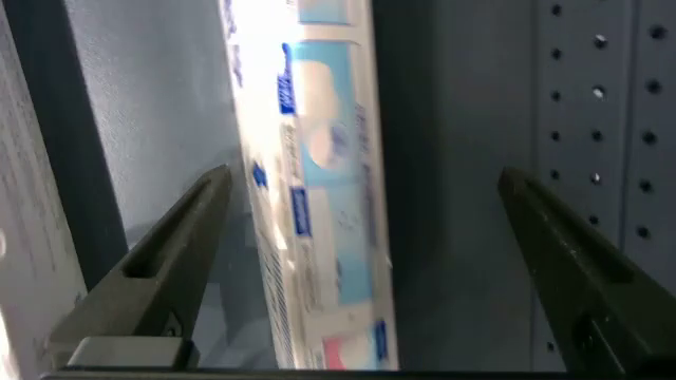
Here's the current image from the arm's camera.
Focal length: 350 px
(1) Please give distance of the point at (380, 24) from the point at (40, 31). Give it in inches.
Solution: 5.9 in
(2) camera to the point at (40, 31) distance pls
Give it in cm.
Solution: 13.3 cm
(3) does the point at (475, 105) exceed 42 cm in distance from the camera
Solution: No
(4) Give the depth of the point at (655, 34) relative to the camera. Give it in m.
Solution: 0.174 m
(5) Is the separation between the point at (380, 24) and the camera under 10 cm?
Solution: No
